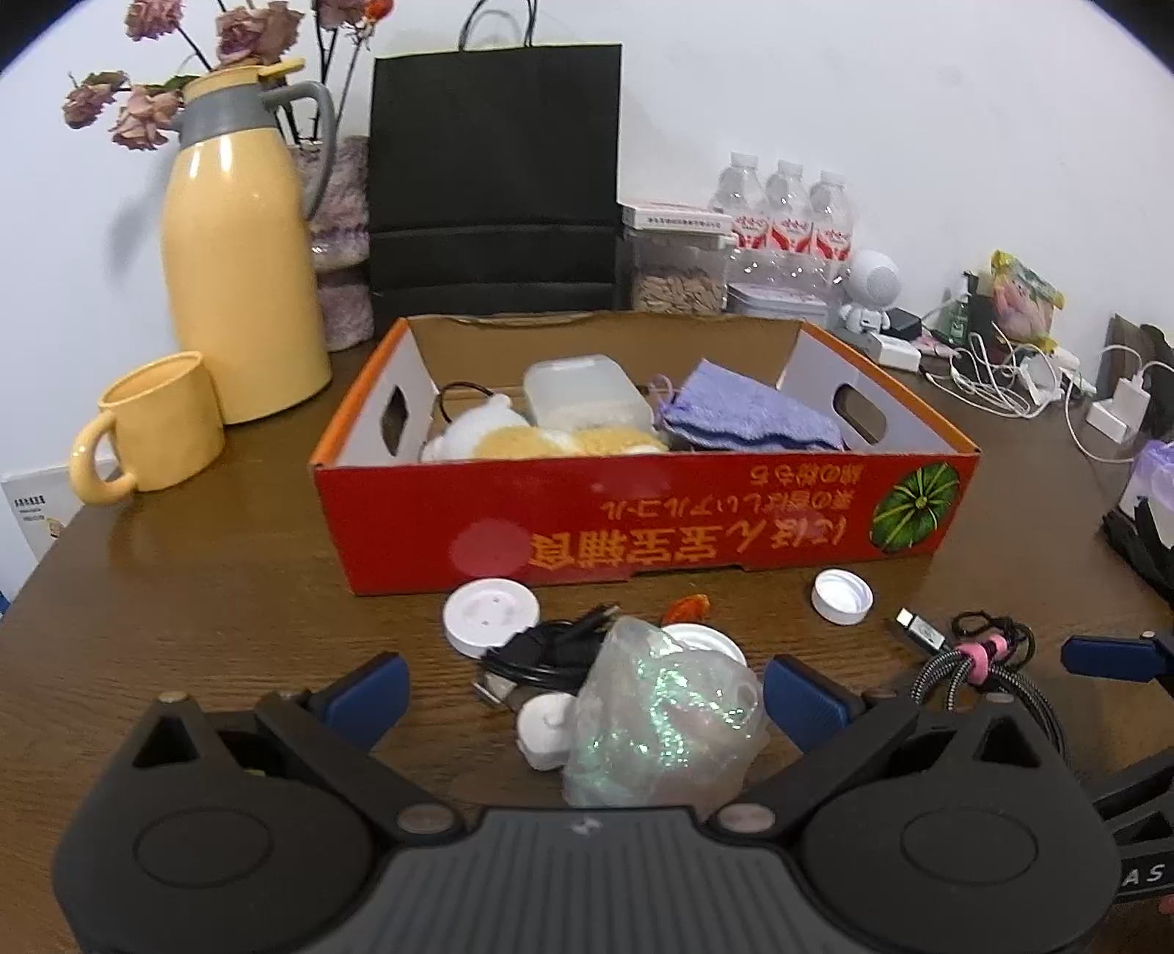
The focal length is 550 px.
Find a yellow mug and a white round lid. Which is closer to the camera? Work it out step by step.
Yellow mug: at (158, 430), depth ≈ 29.3 cm
White round lid: at (490, 615), depth ≈ 22.4 cm
Depths: 22.4 < 29.3
Answer: white round lid
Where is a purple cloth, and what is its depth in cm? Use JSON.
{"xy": [749, 419], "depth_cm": 27.0}
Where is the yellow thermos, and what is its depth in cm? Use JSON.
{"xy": [243, 250], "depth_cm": 32.1}
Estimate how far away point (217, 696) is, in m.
0.189
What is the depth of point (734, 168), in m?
0.532
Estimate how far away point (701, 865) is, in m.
0.051
